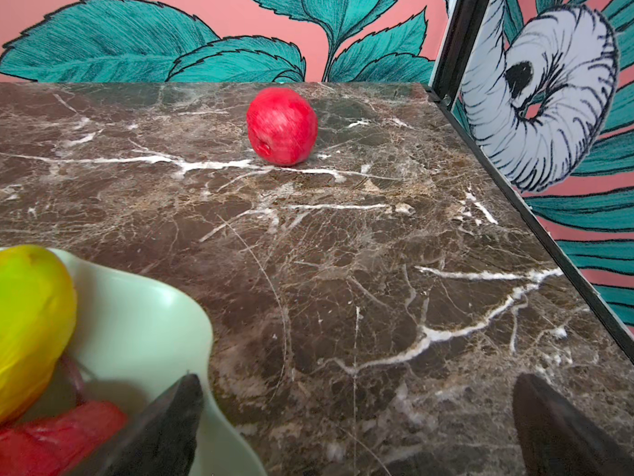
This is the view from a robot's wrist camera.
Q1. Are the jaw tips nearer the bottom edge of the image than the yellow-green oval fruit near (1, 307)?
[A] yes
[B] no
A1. A

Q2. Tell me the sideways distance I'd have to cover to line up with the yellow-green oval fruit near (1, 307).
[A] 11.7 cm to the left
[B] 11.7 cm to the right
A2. A

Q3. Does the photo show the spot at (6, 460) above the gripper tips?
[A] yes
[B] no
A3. B

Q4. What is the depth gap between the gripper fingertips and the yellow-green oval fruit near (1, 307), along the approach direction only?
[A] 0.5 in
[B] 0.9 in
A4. A

